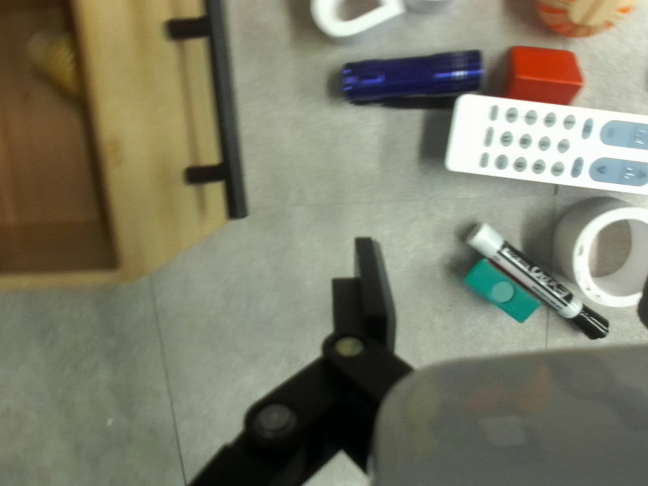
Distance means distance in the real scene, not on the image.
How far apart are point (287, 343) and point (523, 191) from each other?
213 millimetres

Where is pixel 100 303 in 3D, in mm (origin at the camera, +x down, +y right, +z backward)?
(50, -185, -408)

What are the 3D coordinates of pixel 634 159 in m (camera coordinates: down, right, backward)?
(-0.053, 0.198, -0.302)

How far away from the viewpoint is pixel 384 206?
0.35m

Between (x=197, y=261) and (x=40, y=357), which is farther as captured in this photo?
(x=40, y=357)

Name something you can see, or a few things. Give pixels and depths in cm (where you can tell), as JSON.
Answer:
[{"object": "desk", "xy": [270, 332], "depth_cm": 39.2}, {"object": "white tape roll", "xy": [575, 257], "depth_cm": 31.2}, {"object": "drawer", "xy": [150, 135]}, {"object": "marker", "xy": [541, 275], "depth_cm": 33.8}, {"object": "remote", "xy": [571, 161], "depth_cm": 30.5}, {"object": "green block", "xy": [502, 291], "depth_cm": 33.6}]

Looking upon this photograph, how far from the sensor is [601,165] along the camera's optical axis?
304 millimetres

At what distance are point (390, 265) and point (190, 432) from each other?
0.762 ft

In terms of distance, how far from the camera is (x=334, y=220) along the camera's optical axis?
0.36m

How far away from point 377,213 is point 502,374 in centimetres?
28.2

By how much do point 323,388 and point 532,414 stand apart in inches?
1.76

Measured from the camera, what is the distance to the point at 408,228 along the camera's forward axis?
1.166 ft

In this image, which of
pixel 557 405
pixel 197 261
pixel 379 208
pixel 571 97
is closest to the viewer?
pixel 557 405

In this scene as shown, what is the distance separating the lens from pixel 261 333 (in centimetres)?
39.3

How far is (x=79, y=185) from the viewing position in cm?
36.1

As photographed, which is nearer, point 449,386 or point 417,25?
point 449,386

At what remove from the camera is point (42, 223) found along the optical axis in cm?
36.8

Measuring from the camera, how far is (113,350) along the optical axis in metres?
0.42
